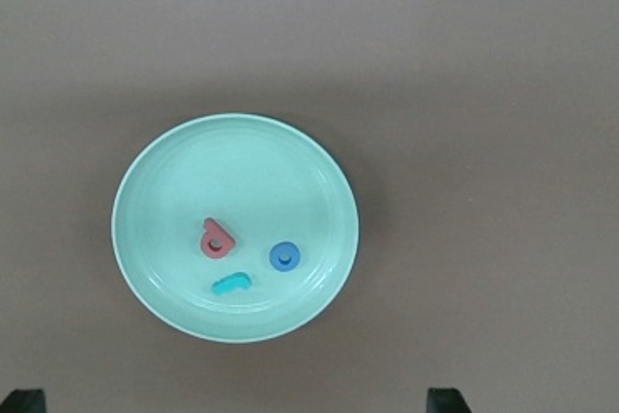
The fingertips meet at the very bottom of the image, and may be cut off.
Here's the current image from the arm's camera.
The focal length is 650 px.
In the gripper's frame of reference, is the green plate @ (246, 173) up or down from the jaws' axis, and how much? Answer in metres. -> Estimate: 0.019 m up.
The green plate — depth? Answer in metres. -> I'd estimate 0.527 m.
